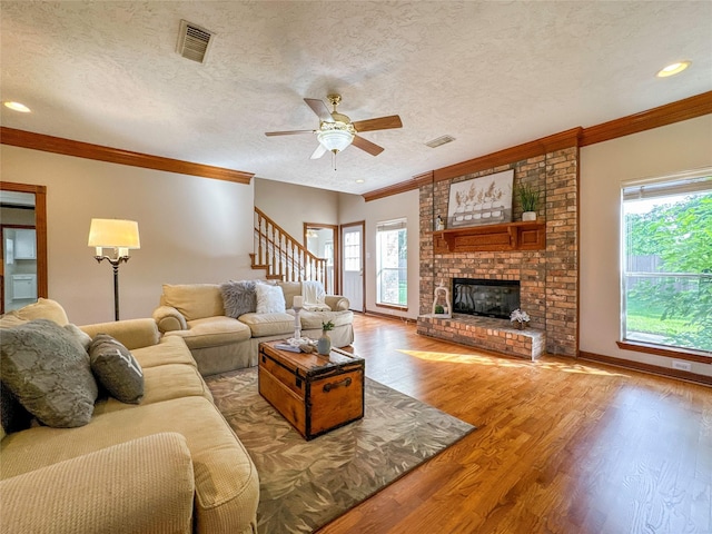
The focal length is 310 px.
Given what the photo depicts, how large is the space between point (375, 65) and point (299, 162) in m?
2.46

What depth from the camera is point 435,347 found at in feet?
13.5

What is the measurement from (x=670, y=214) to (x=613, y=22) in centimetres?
220

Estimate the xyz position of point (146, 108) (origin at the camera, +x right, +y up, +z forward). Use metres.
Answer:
(-2.01, 1.52, 2.94)

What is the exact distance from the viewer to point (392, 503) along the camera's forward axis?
149 centimetres

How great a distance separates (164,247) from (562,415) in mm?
5021

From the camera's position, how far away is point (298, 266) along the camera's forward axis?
611 cm

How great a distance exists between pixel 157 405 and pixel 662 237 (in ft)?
14.8

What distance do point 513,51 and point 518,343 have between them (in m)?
2.97

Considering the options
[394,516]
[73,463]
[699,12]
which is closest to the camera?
[73,463]

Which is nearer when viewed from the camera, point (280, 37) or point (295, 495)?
point (295, 495)

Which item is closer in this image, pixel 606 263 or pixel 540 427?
pixel 540 427

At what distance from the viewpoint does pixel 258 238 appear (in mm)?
5492

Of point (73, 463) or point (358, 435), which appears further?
point (358, 435)

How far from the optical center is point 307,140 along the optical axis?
3729 millimetres

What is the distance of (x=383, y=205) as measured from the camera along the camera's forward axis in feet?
20.8

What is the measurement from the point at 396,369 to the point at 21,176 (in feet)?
15.7

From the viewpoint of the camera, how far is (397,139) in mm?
3729

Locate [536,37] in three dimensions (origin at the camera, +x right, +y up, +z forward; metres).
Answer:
(1.19, 1.51, 2.01)

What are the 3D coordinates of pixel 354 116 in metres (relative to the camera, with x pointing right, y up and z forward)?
(-0.02, 1.53, 3.10)

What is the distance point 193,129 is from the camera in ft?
11.1

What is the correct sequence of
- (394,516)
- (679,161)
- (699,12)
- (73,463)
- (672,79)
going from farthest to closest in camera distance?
(679,161)
(672,79)
(699,12)
(394,516)
(73,463)

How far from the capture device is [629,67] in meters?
2.33
